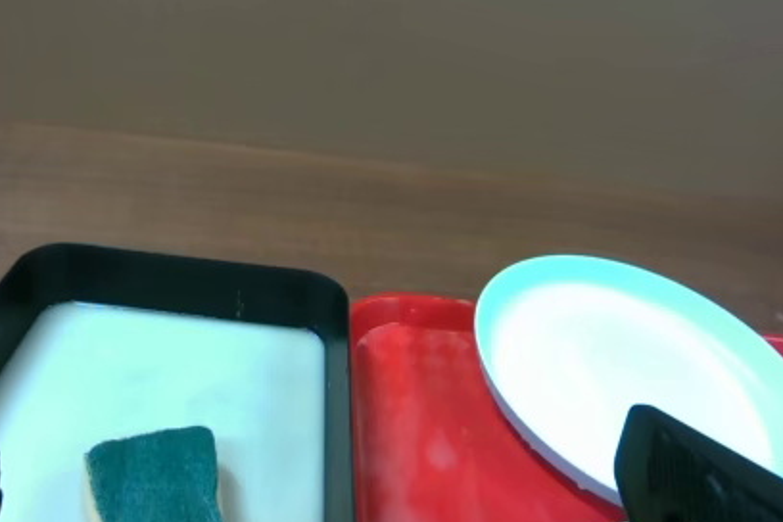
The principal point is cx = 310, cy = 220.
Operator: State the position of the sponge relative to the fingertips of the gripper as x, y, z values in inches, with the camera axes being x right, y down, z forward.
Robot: (-2.4, 2.6, 6.0)
